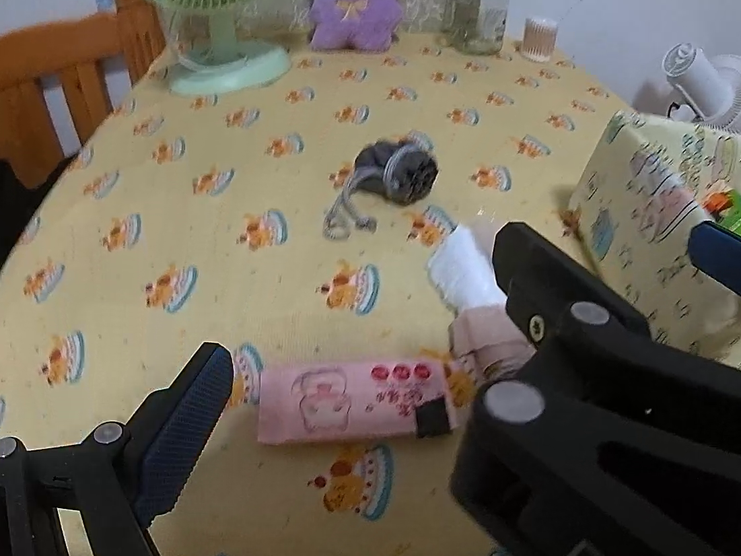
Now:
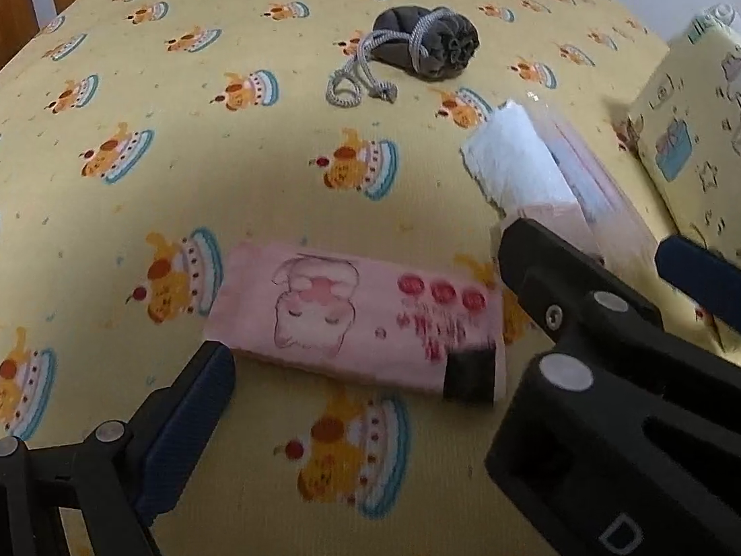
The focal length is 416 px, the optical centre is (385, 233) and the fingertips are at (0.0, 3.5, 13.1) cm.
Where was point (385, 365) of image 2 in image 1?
[375, 427]
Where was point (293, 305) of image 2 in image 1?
[311, 405]
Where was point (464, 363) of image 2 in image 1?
[424, 413]
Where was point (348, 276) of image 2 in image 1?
[340, 379]
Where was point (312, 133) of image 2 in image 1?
[315, 266]
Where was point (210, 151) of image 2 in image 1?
[243, 286]
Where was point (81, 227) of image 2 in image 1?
[156, 346]
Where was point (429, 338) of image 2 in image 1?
[399, 403]
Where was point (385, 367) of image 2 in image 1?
[375, 428]
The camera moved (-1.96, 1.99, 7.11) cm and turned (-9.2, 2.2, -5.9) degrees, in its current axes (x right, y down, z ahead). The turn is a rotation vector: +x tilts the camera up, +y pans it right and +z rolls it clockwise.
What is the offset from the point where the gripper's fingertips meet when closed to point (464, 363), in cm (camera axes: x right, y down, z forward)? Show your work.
Match in image 1: (424, 413)
Lens distortion: small
With the camera's turn undone = (424, 413) rotated by (9.2, -2.2, 5.9) degrees = (392, 340)
Disparity in x = 392 - 464 = -72 px
Pixels from centre = 392 - 385 = 7 px
Depth = (focal length * move right - pixels from centre * move ahead) / disparity = (416 * (-1.96) - 7 * 7.11) / (-72) = (-815.36 - 49.77) / (-72) = -865.13 / (-72) = 12.0 cm
Right of the camera ~ 2.4 cm
Down from the camera ~ 3.9 cm
From the fingertips = (right, down, depth) - fingertips = (2.4, 3.9, 12.0) - (0.0, 3.5, 13.1) = (2.4, 0.4, -1.1) cm
Is that point where the fingertips would close? maybe
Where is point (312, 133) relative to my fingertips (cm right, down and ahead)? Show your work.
Match in image 1: (315, 266)
Lens distortion: small
With the camera's turn undone = (315, 266) rotated by (9.2, -2.2, 5.9) degrees = (299, 191)
Disparity in y = 191 - 133 = 58 px
Pixels from centre = 191 - 233 = -42 px
Depth = (focal length * move down - pixels from centre * move ahead) / disparity = (416 * 1.99 - (-42) * 7.11) / 58 = (827.84 - (-298.62)) / 58 = 1126.46 / 58 = 19.4 cm
Right of the camera = (x - centre x) * depth / focal length = (312 - 385) * 19.4 / 416 = -3.4 cm
Down from the camera = (y - centre y) * depth / focal length = (133 - 233) * 19.4 / 416 = -4.7 cm
From the fingertips = (right, down, depth) - fingertips = (-3.4, -4.7, 19.4) - (0.0, 3.5, 13.1) = (-3.4, -8.2, 6.3) cm
Is that point where the fingertips would close? no
